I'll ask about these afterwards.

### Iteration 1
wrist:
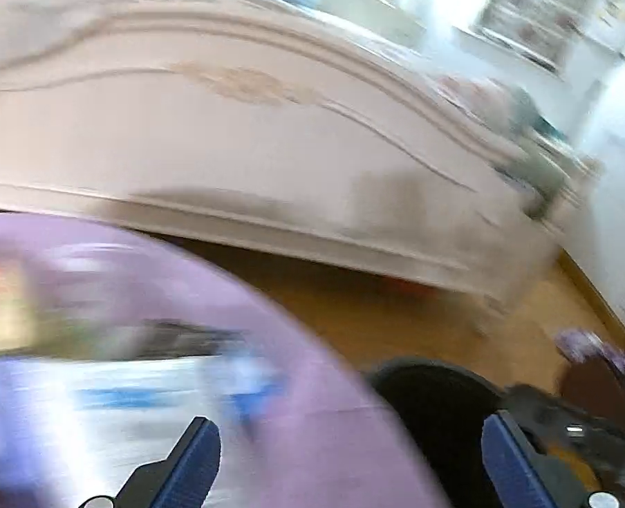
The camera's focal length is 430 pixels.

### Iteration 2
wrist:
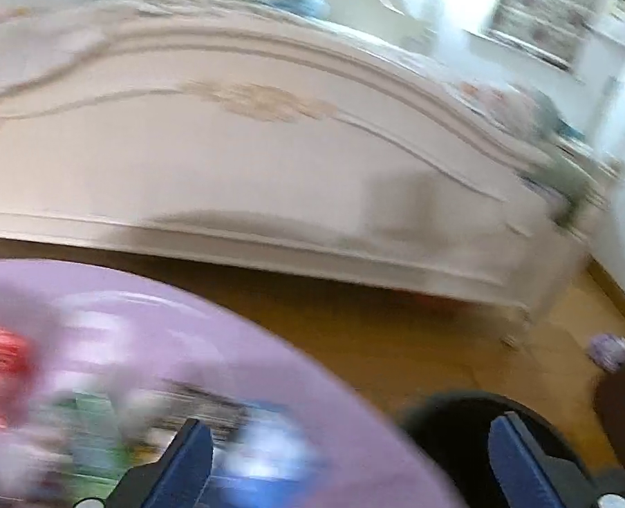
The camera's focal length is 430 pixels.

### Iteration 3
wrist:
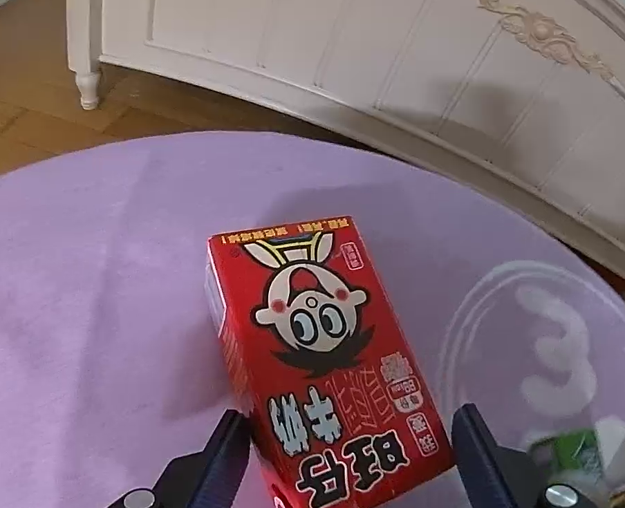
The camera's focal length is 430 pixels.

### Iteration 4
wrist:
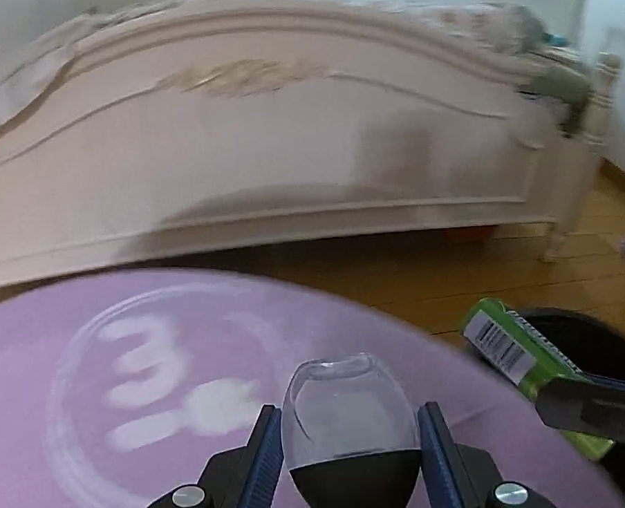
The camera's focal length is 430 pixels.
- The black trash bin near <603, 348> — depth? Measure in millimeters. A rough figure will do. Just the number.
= 396
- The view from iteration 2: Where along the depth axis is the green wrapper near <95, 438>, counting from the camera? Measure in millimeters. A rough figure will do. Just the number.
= 175
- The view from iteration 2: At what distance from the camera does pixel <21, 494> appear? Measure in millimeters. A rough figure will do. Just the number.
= 147
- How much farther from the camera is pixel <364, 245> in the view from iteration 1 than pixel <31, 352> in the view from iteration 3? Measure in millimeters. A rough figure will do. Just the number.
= 1004
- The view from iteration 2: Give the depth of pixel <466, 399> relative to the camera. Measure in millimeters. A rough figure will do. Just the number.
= 425
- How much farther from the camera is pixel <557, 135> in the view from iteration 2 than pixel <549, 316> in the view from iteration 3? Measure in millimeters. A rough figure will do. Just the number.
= 907
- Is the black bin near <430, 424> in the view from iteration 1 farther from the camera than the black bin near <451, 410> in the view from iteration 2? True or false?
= True
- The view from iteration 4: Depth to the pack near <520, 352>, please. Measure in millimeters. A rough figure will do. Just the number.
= 142
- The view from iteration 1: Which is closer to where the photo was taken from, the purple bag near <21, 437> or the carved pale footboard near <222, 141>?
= purple bag
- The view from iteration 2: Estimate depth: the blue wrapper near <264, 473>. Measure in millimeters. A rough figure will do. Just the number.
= 180
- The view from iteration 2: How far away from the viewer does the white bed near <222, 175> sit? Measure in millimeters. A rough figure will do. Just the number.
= 916
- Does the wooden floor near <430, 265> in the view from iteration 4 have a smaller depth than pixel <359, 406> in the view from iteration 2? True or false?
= False
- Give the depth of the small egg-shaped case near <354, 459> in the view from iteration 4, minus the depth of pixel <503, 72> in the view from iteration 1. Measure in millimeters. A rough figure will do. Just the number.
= -2347
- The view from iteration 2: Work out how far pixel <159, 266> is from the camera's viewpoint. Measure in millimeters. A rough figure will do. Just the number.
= 1178
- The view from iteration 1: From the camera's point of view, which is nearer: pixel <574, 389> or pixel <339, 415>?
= pixel <339, 415>
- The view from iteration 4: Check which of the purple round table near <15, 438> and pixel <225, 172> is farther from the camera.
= pixel <225, 172>
